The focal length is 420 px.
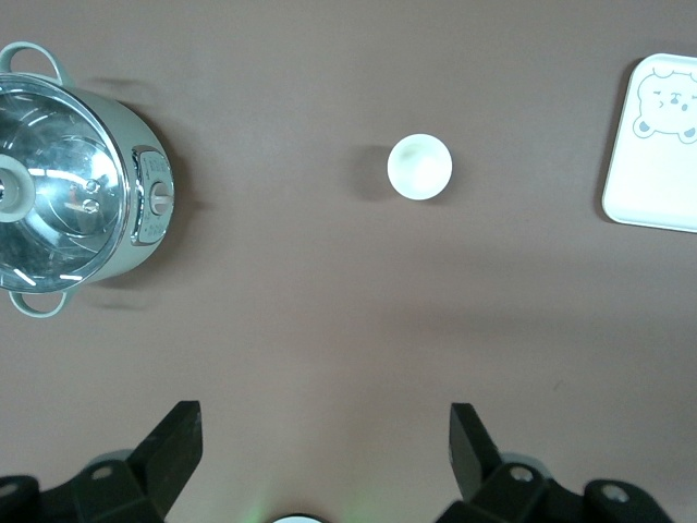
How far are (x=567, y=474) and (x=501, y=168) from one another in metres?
0.493

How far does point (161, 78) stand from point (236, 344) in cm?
38.8

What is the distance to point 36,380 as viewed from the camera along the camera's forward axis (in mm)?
652

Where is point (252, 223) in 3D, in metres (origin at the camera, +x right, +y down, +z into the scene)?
(-0.142, -0.060, 0.602)

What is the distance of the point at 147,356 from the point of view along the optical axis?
642 mm

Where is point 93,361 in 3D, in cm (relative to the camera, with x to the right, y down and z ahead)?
(-39.9, 14.6, 64.5)

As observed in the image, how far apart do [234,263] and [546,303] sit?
0.458m

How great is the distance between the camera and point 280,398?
2.133 feet

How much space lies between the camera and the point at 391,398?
647mm

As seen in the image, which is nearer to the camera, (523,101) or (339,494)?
(523,101)

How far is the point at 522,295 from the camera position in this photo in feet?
2.014

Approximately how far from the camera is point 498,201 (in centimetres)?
59.0

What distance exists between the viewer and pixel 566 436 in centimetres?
65.3

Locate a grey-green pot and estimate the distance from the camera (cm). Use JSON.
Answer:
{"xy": [65, 180], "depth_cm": 52.7}

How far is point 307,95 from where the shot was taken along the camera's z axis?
56.9 centimetres

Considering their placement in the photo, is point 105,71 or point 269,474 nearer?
point 105,71

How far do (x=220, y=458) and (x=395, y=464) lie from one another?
28.0cm

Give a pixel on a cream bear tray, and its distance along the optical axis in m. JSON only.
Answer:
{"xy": [659, 143], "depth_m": 0.568}
